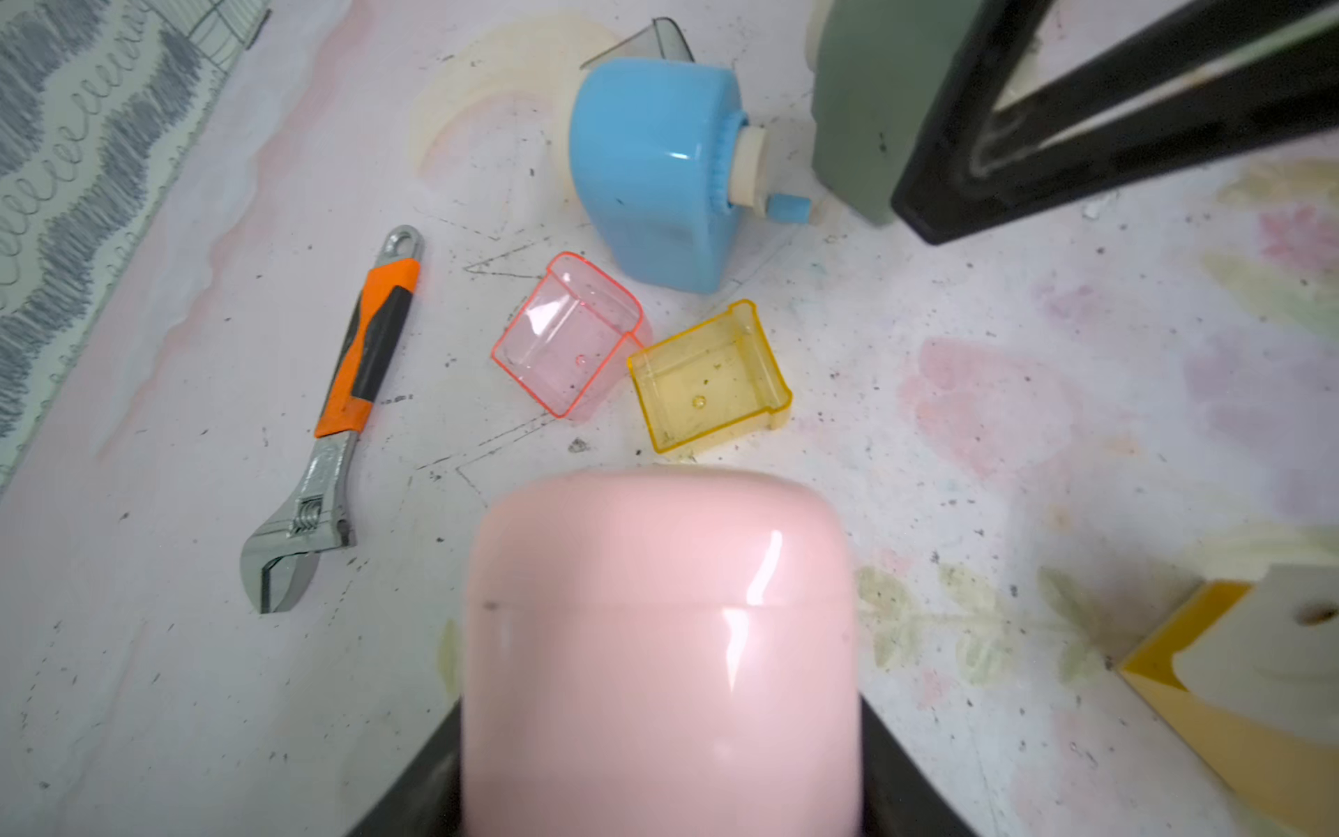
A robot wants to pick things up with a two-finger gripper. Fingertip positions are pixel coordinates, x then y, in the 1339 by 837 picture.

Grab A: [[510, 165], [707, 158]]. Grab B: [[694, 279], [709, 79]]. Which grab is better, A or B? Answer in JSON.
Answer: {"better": "B", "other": "finger_hits_object"}

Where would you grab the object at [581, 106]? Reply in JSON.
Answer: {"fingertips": [[566, 178], [777, 197]]}

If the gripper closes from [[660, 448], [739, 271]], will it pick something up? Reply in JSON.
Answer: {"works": false, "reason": "finger_hits_object"}

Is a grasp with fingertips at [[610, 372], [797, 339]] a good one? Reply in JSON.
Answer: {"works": true}

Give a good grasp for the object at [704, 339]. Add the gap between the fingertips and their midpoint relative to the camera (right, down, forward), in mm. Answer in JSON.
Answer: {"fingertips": [[627, 420], [794, 362]], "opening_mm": 80, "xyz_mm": [22, -6, 216]}

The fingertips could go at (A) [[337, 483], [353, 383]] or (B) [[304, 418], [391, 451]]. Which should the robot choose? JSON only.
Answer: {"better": "B", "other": "too_narrow"}

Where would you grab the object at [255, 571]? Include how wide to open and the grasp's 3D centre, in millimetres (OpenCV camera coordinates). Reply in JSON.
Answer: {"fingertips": [[314, 404], [400, 419]], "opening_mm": 59, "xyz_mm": [-167, 3, 258]}

